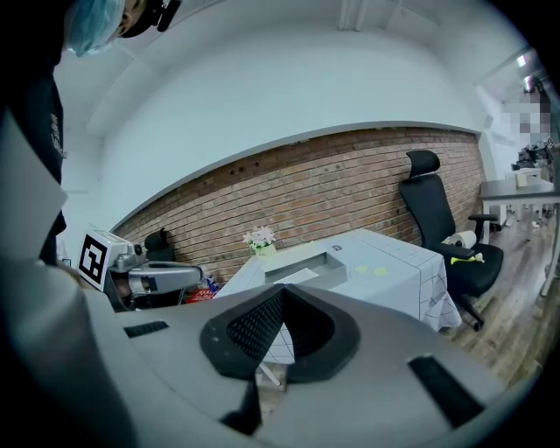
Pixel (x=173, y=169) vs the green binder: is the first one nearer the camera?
no green binder in view
From where the camera sits, does pixel (x=297, y=162) lie nearer than pixel (x=366, y=296)?
no
How far does pixel (x=311, y=141) lie from the point of view of this shot, in centimetres?
83.0 cm
Work out how far the open box at pixel (x=306, y=270) is from pixel (x=231, y=244). (Unit: centimetres)
70.4 cm
